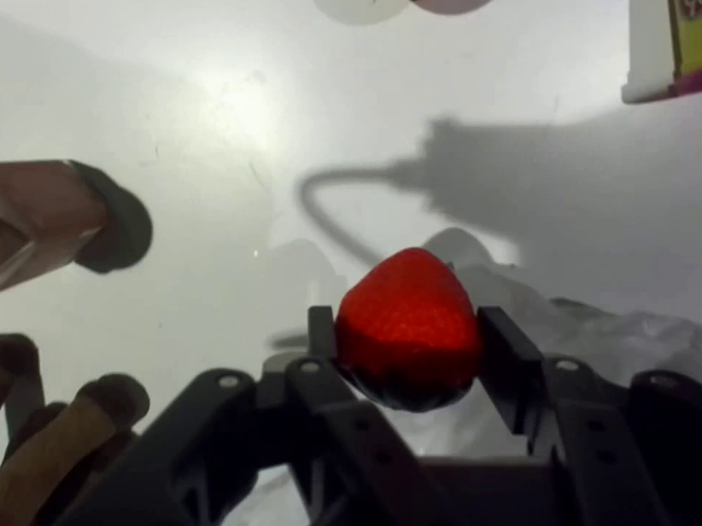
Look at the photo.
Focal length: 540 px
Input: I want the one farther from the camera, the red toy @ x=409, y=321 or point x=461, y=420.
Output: Point x=461, y=420
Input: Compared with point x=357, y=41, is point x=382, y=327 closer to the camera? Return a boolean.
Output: True
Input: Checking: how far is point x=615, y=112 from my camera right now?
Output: 25.6 cm
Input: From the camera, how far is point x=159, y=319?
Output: 28.5 cm
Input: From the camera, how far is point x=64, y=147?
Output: 26.4 cm
